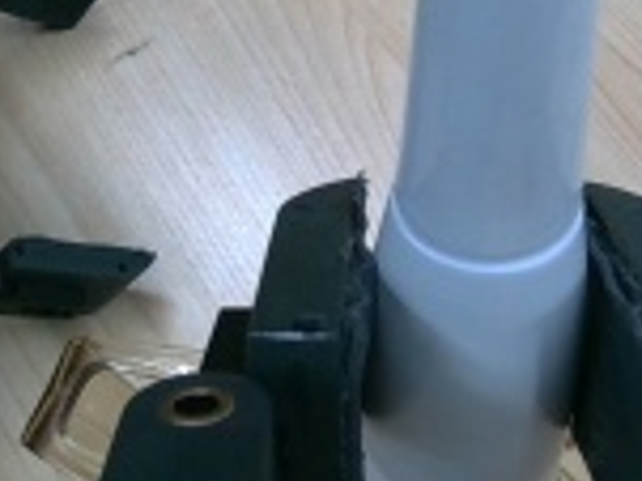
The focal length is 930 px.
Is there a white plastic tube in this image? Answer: yes
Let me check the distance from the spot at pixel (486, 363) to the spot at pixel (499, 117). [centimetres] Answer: 2.5
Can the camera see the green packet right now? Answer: no
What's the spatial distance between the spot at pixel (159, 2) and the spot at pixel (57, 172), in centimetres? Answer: 6.6
